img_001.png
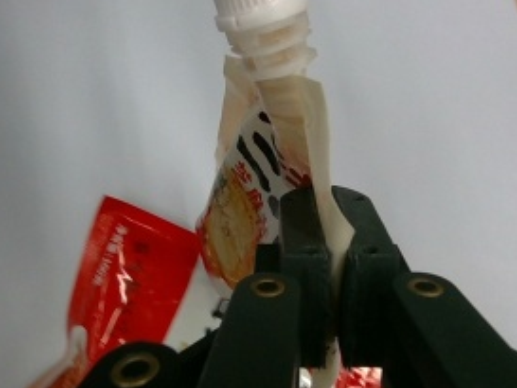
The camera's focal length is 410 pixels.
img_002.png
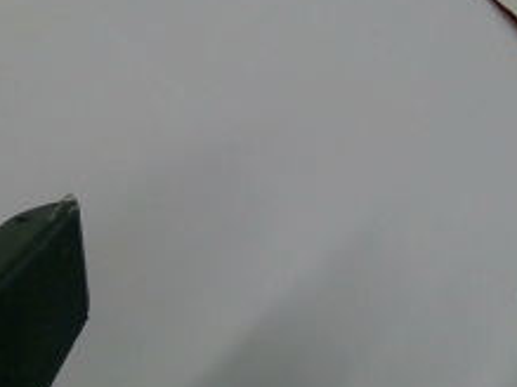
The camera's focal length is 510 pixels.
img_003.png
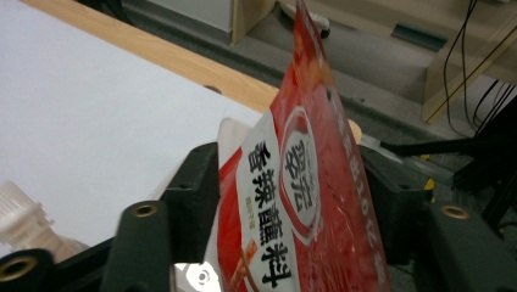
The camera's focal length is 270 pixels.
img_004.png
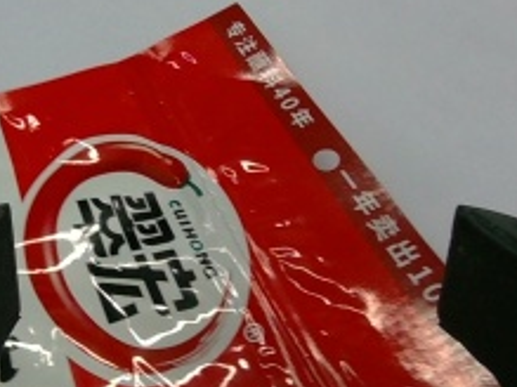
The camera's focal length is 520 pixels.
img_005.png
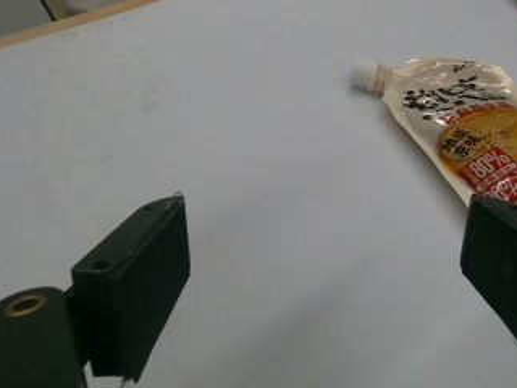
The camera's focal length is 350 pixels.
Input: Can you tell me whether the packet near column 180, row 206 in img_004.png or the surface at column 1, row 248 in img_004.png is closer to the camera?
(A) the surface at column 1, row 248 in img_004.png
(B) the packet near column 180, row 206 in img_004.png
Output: A
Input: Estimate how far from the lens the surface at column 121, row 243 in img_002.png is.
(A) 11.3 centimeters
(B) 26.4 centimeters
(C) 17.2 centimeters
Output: C
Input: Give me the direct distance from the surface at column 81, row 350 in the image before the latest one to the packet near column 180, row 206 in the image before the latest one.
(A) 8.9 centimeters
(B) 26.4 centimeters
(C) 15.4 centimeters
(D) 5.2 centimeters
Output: D
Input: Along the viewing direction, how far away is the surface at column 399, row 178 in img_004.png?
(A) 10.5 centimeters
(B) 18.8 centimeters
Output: B
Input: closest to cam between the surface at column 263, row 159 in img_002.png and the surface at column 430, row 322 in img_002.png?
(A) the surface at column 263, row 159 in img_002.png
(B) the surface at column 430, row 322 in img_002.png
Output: B
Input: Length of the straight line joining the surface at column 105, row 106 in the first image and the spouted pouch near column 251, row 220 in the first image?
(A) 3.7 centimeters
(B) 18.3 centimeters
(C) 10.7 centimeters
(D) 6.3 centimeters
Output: B
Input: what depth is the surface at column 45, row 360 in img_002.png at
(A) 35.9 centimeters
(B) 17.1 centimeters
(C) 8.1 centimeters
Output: C
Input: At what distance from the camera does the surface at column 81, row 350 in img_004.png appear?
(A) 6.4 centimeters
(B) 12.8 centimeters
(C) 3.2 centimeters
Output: B
